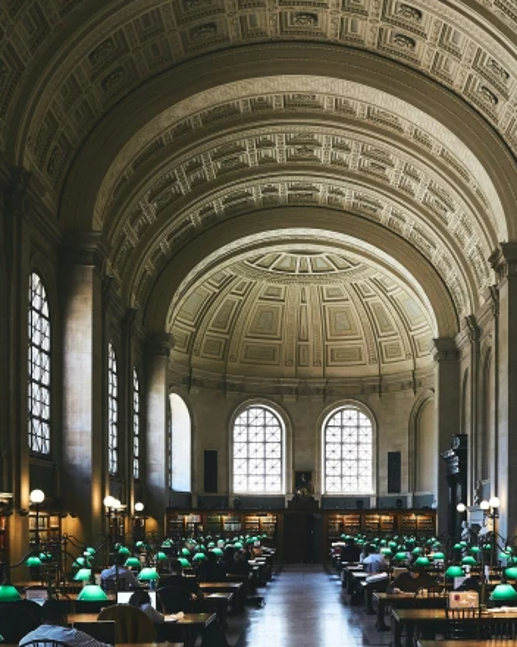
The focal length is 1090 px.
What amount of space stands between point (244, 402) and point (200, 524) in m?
6.55

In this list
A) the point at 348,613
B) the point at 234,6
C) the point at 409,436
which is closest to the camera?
the point at 348,613

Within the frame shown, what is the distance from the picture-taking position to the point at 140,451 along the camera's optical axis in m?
38.9

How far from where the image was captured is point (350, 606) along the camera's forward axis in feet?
80.6

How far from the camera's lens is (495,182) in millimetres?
28171

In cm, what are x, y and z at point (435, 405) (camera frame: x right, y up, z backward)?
(699, -325, -4257)

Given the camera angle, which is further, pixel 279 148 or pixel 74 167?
pixel 279 148

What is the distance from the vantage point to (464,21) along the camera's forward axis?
24468 mm

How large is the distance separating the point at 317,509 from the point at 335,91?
862 inches

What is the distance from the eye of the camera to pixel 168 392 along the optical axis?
142 ft

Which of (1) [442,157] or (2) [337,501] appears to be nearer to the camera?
(1) [442,157]

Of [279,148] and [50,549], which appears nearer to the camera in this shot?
[50,549]

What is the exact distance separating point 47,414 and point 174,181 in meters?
10.5

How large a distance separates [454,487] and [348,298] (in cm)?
1262

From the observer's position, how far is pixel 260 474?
4924cm

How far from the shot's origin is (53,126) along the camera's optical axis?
1034 inches

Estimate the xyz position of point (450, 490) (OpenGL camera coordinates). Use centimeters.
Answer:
(695, -606, -3888)

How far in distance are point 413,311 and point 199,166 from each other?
51.1ft

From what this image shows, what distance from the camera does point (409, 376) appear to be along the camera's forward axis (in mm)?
47955

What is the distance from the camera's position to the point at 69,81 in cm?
2568

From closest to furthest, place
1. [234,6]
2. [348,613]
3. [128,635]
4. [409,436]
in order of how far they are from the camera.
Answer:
[128,635]
[348,613]
[234,6]
[409,436]

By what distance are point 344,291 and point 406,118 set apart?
18.4 metres

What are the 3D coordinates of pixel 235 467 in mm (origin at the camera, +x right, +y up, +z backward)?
(-1034, -6539, -49154)
